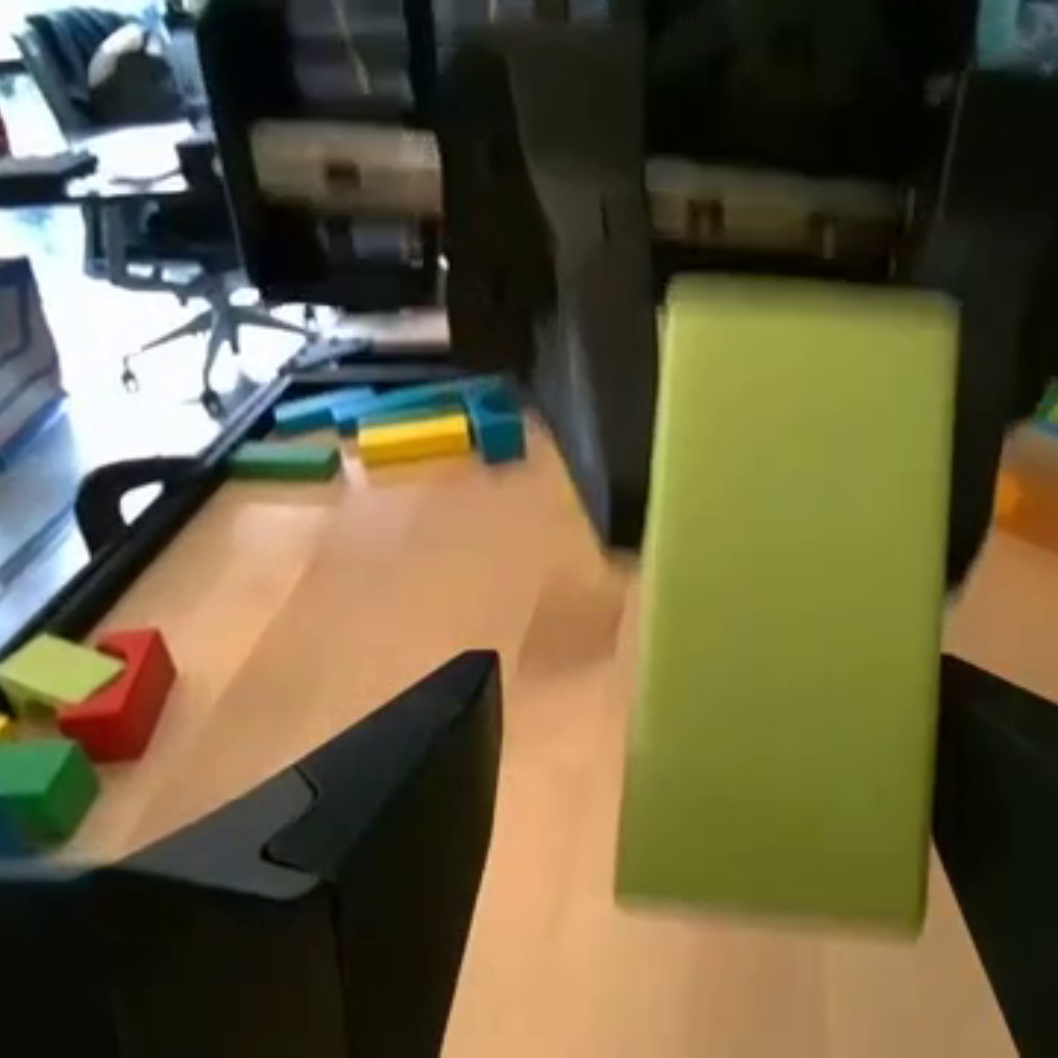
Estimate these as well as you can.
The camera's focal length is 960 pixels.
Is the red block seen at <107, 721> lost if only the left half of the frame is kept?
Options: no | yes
no

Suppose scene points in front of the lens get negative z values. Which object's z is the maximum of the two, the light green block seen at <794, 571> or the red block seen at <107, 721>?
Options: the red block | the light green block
the light green block

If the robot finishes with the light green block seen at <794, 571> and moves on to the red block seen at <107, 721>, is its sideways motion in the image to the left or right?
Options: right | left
left

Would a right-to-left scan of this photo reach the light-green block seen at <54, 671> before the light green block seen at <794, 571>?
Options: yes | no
no

